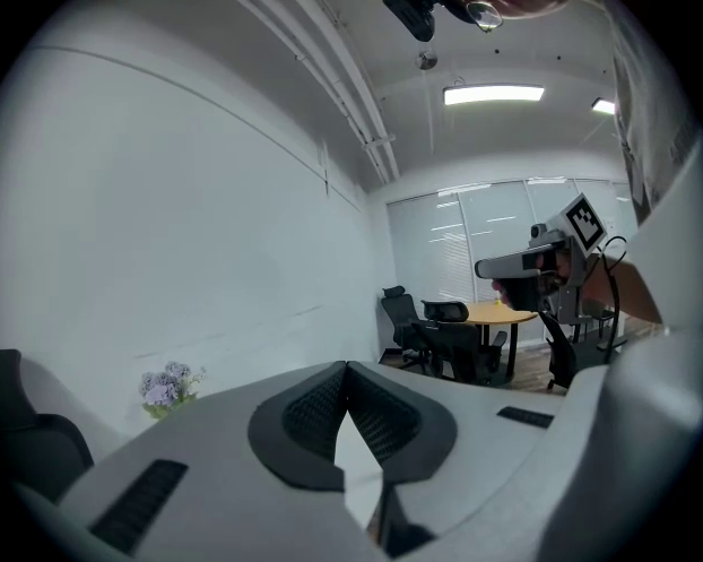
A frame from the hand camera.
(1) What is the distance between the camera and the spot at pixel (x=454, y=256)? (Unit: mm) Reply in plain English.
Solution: The distance from the camera to the spot at pixel (x=454, y=256) is 2153 millimeters.
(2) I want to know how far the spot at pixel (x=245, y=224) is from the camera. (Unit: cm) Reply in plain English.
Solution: The spot at pixel (x=245, y=224) sits 66.4 centimeters from the camera.
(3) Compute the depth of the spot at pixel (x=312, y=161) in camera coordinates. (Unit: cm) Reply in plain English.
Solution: The z-distance from the camera to the spot at pixel (x=312, y=161) is 121.7 centimeters.
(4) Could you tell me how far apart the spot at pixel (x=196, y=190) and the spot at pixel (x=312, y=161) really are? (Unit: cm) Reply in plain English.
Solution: From the spot at pixel (x=196, y=190) to the spot at pixel (x=312, y=161) it is 104.0 centimeters.
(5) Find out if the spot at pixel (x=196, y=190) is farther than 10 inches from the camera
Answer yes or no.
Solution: Yes.
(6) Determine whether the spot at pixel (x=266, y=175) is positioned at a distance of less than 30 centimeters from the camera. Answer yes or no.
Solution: No.
